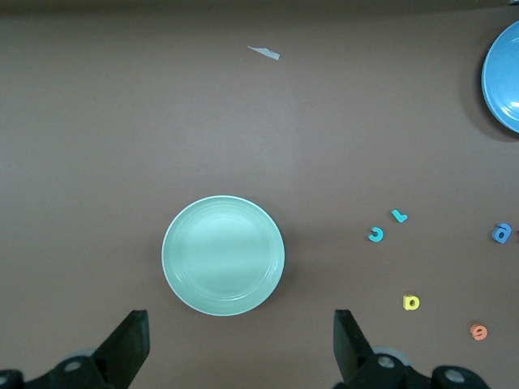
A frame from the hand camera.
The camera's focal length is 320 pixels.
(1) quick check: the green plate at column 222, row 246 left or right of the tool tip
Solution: left
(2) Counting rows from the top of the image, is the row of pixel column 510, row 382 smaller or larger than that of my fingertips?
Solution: larger
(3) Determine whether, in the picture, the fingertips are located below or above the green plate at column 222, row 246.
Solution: below
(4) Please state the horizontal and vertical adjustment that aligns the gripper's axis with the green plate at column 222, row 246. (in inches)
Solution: left by 2.2 inches, then down by 2.0 inches
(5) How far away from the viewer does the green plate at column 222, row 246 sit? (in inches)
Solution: 20.8 inches
